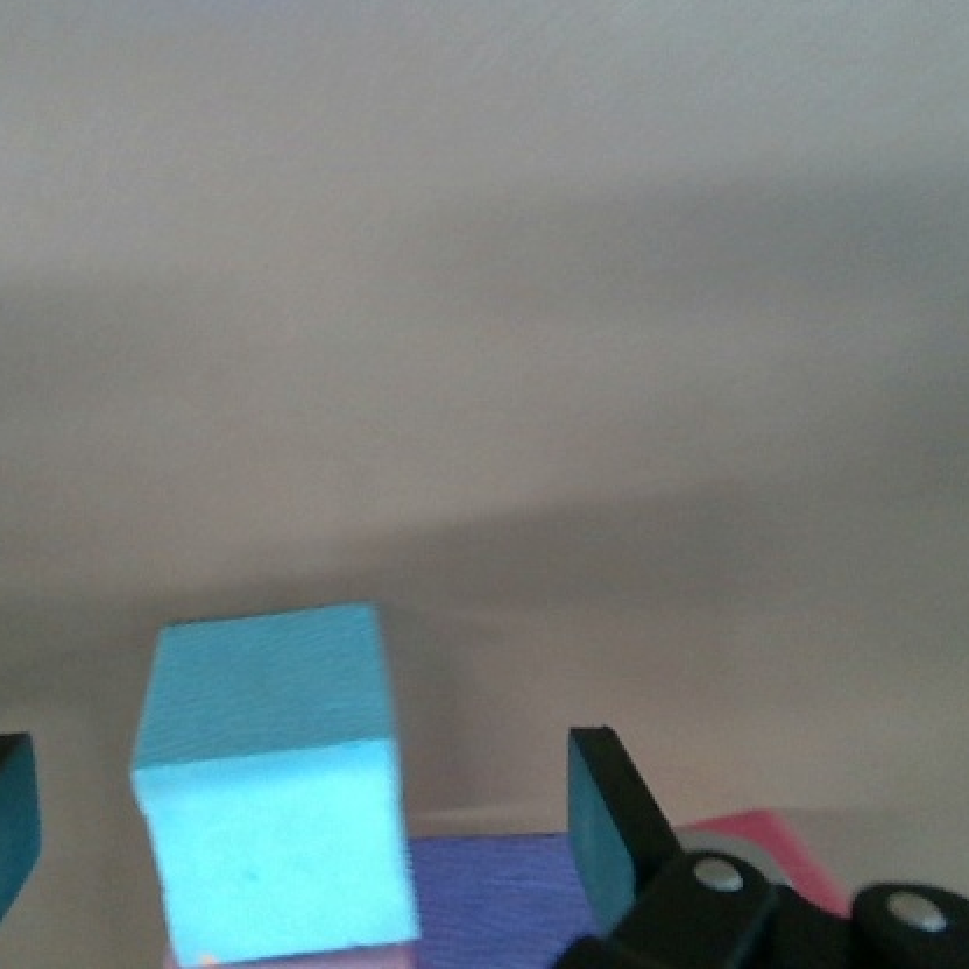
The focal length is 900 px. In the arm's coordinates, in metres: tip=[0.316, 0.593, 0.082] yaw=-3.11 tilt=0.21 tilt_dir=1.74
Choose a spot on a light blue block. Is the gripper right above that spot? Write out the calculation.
Light blue block: at (264, 760)
Where the gripper would land: (313, 533)
Offset right in the picture ≈ -0.011 m
Offset up in the picture ≈ -0.026 m
Picture right, in the arm's axes = (cos(yaw), sin(yaw)) = (cos(-3.11), sin(-3.11)) = (-1.000, -0.032)
Picture up, in the arm's axes = (-sin(yaw), cos(yaw)) = (0.032, -1.000)
Move = offset right × picture right + offset up × picture up = -0.011 × (-1.000, -0.032) + (-0.026) × (0.032, -1.000) = (0.010, 0.026) m
New position = tip + move = (0.316, 0.593) + (0.010, 0.026) = (0.326, 0.619) m
Distance to move = √(0.010² + 0.026²) = 0.028 m
Lined up (within 0.02 m)? 0.028 ≥ 0.02, so no
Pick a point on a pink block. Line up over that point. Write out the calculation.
Pink block: at (762, 828)
Where the gripper would land: (313, 533)
Offset right in the picture ≈ 0.137 m
Offset up in the picture ≈ -0.105 m
Picture right, in the arm's axes = (cos(yaw), sin(yaw)) = (cos(-3.11), sin(-3.11)) = (-1.000, -0.032)
Picture up, in the arm's axes = (-sin(yaw), cos(yaw)) = (0.032, -1.000)
Move = offset right × picture right + offset up × picture up = 0.137 × (-1.000, -0.032) + (-0.105) × (0.032, -1.000) = (-0.140, 0.101) m
New position = tip + move = (0.316, 0.593) + (-0.140, 0.101) = (0.176, 0.694) m
Distance to move = √((-0.140)² + 0.101²) = 0.173 m
Already lined up (within 0.02 m)? 0.173 ≥ 0.02, so no
